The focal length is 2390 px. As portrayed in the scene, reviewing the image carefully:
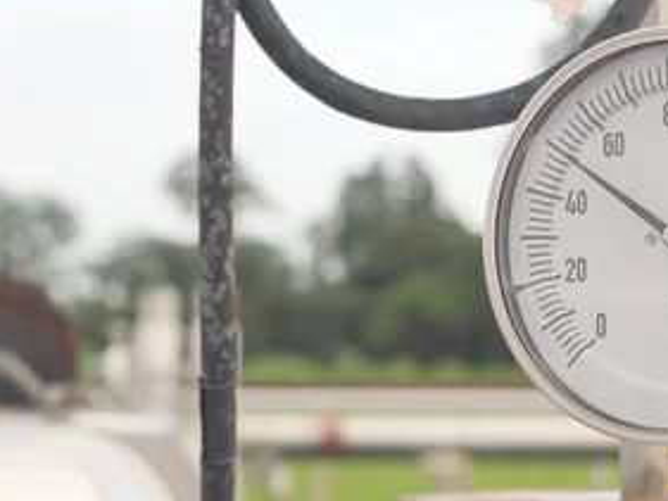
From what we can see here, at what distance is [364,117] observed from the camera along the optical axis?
2270 millimetres

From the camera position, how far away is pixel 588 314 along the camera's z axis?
2000 millimetres

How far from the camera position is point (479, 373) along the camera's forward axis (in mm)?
29501

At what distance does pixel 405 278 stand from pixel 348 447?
20491 mm

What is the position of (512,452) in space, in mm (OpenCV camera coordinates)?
(871, 988, 11641)

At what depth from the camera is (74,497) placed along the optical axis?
3.99m

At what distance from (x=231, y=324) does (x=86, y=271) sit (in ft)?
101

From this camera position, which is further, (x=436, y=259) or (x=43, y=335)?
(x=436, y=259)

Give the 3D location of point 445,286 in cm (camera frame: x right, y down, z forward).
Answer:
(144, 46, 3067)

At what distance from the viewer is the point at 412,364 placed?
3019 cm

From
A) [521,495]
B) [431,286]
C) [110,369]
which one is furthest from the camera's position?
[431,286]

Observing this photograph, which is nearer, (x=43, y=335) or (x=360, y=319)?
(x=43, y=335)

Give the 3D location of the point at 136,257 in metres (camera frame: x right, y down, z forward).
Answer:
(-2.50, 0.09, 30.36)

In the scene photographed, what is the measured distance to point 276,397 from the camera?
17428 millimetres

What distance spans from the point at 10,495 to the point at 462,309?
2686 centimetres

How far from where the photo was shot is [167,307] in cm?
760

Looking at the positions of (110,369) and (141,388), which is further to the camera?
(110,369)

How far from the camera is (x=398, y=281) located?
32.1 metres

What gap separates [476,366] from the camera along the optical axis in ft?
103

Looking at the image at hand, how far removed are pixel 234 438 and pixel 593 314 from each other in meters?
0.43

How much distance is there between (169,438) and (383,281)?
27118 mm

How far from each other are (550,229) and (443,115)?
24 centimetres

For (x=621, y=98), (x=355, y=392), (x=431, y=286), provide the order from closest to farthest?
(x=621, y=98) < (x=355, y=392) < (x=431, y=286)
